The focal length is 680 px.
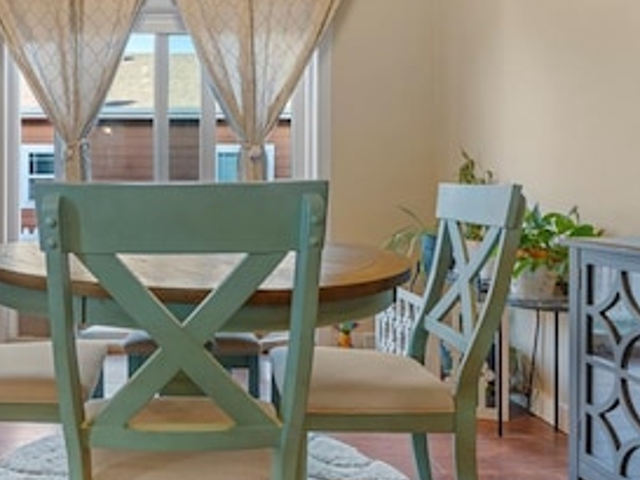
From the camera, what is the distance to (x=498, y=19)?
11.0 ft

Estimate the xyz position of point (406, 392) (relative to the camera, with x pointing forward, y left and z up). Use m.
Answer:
(1.73, -0.18, -0.35)

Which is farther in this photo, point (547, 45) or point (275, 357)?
point (547, 45)

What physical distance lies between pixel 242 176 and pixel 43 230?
2776mm

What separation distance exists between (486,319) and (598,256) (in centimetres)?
48

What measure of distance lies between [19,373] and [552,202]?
2.21 meters

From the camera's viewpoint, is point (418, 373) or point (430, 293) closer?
point (418, 373)

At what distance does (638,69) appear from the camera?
2512 millimetres

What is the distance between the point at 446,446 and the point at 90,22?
2603 mm

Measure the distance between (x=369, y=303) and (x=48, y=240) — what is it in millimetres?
800

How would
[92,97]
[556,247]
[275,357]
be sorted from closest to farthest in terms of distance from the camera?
[275,357] → [556,247] → [92,97]

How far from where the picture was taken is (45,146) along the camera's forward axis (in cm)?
365

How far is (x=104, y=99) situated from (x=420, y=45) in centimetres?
179

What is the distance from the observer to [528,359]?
315cm

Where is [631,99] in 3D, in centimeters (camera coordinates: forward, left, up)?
(256, -101, 48)

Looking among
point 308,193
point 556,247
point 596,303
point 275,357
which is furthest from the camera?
point 556,247

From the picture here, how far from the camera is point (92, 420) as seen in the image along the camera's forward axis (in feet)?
3.82

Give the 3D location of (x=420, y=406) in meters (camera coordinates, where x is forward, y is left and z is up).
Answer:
(1.72, -0.21, -0.38)

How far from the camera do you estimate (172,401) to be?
4.59 feet

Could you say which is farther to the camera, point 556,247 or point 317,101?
point 317,101

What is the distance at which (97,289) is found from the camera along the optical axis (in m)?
1.29

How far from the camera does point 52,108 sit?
3.40m

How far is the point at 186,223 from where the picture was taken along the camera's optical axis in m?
1.04
